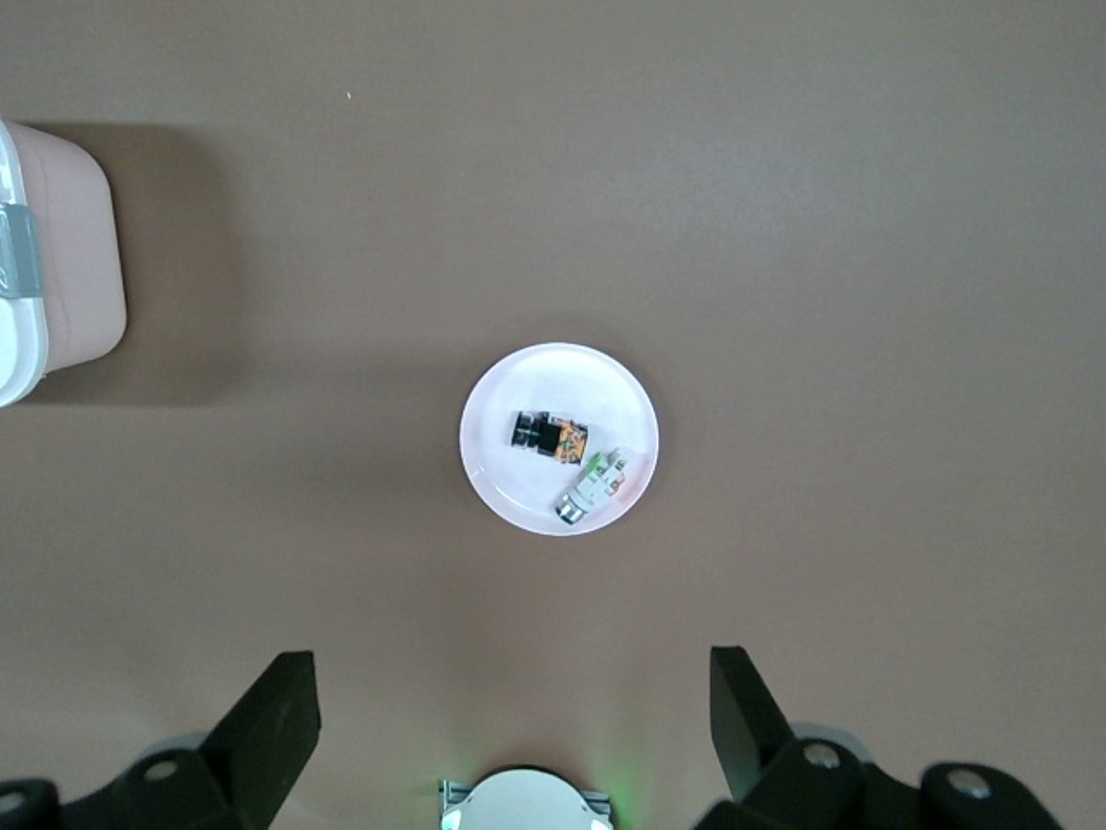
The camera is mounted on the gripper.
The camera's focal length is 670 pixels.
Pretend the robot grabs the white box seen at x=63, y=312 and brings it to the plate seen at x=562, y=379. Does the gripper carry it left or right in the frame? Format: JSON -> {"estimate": "right"}
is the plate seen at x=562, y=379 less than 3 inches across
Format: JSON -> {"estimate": false}
